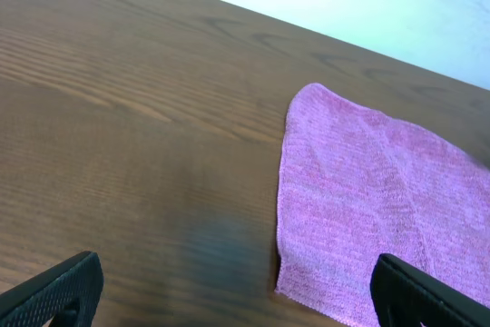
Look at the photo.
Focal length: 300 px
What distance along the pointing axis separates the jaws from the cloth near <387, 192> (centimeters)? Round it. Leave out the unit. 21
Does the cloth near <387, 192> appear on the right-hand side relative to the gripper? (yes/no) yes
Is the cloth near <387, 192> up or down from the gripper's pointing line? down
